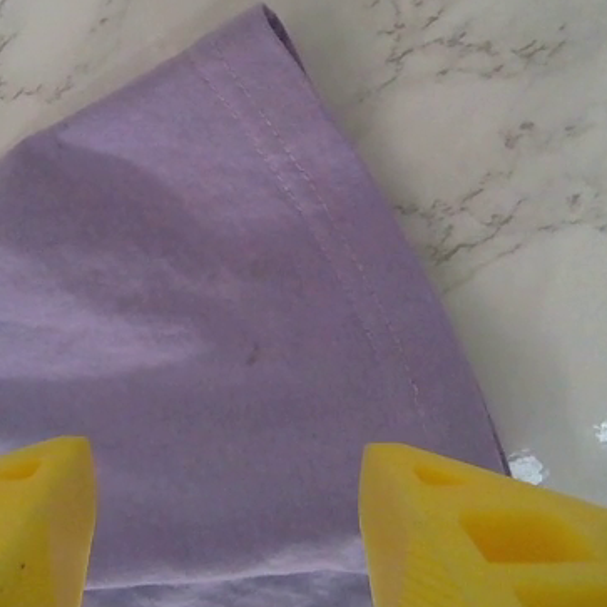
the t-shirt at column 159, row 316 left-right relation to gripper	Left.
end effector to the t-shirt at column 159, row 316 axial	9.7 cm.
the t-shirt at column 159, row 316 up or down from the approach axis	Down.
